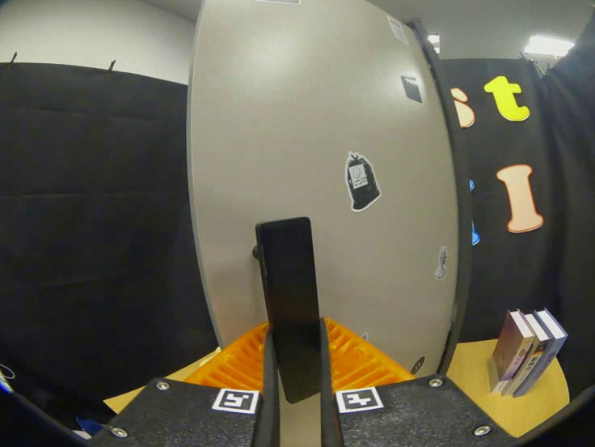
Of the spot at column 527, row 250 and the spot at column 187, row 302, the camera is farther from the spot at column 187, row 302.
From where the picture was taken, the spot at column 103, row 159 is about 83.2 centimetres away.
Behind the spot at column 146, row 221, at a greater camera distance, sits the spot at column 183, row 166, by 16.6 centimetres.
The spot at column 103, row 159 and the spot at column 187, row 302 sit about 81.3 centimetres from each other.
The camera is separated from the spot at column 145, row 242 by 100.4 centimetres.
